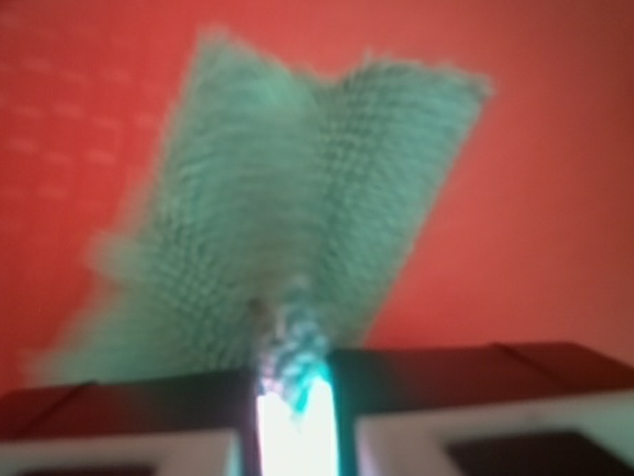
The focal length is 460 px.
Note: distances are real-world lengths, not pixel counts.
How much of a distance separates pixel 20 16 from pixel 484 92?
3.81 inches

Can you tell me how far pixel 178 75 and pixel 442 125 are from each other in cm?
5.4

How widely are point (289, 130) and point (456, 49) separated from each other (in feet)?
0.131

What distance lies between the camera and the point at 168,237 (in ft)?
0.275

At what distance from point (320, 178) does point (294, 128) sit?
0.011 m

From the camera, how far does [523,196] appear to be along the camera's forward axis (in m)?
0.096

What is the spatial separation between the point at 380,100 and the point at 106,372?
0.072m

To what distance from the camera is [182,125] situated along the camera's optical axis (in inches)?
3.41

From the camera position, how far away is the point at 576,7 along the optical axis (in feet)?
0.320

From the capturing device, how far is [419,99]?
91 mm

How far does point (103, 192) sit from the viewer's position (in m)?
0.089

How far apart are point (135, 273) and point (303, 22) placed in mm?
60

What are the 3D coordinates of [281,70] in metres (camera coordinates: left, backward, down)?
(0.007, -0.089, -0.033)

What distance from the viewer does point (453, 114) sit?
93 mm

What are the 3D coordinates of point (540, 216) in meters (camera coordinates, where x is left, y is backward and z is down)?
(-0.047, -0.096, -0.005)

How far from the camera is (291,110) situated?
0.086 metres

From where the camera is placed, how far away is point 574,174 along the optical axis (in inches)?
3.81

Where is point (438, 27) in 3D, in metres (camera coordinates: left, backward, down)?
(-0.025, -0.095, -0.044)
